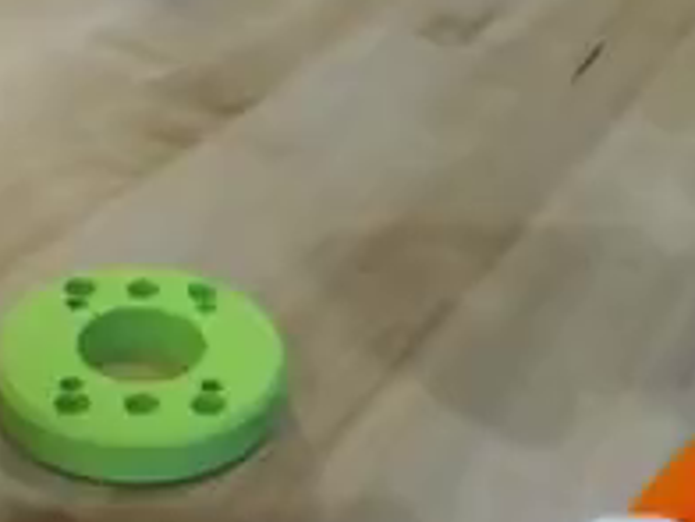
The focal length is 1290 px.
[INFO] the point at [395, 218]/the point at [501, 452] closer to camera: point at [501, 452]
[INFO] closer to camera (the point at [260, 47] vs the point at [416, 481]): point at [416, 481]
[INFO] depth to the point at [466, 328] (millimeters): 468
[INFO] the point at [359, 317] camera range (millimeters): 468
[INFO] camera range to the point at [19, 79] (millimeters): 584
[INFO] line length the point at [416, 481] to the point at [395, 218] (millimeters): 153
